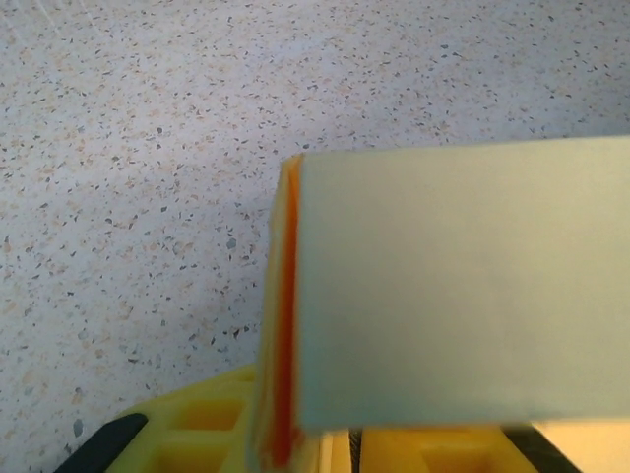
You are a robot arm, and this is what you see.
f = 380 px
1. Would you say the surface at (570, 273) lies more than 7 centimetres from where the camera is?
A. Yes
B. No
B
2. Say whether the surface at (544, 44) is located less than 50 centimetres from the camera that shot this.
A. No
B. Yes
B
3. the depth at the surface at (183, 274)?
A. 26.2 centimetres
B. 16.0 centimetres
B
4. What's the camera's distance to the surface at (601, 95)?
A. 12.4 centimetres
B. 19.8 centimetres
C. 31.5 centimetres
B
